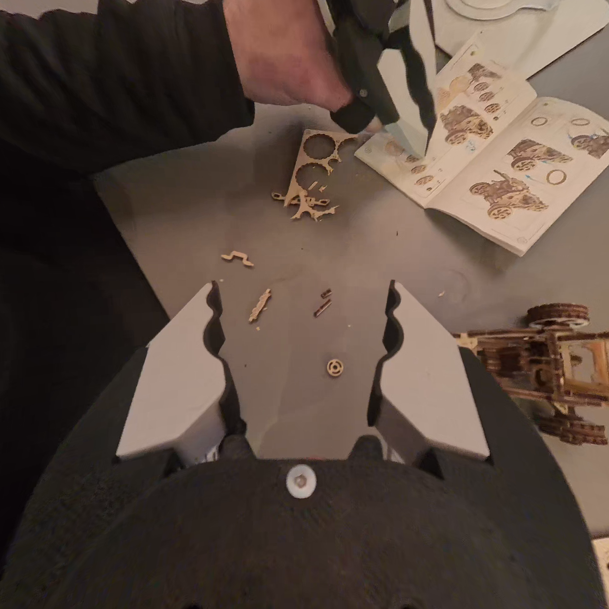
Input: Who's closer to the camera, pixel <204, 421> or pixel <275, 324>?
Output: pixel <204, 421>
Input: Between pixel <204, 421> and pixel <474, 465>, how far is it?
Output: about 6.3 cm
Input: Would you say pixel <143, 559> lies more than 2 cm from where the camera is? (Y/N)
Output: Y
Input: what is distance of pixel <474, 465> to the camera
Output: about 5.6 cm
